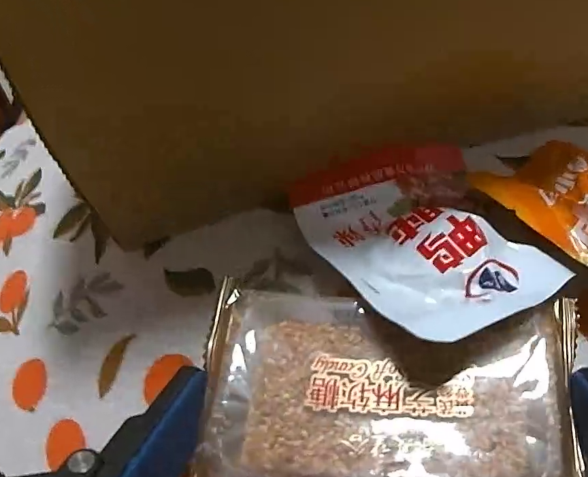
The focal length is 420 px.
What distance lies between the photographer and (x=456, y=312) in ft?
0.302

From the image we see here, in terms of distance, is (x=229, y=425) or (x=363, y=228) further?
(x=363, y=228)

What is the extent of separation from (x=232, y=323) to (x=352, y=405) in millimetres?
38

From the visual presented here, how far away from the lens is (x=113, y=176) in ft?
0.416

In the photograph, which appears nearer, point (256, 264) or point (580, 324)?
point (580, 324)

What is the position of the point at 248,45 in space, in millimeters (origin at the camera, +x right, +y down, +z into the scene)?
(-14, -51, 104)

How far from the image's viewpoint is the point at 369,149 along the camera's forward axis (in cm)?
14.6

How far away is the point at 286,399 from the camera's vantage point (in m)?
0.094

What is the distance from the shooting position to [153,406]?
0.089 m

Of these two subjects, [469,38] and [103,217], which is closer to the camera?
[469,38]

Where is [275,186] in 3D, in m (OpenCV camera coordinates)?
(-0.007, -0.019, 0.150)

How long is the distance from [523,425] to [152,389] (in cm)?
10.6

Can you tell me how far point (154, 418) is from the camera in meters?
0.084

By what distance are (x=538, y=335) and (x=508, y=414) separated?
0.89 inches

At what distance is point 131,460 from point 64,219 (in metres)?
0.142

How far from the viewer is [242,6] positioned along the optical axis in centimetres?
9.4

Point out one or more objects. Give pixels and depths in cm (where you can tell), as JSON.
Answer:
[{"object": "orange-print tablecloth", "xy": [54, 344], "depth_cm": 13.8}, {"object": "cardboard box", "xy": [353, 24], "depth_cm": 10.4}, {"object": "clear sesame-candy pack", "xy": [387, 399]}]

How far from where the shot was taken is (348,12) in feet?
0.331
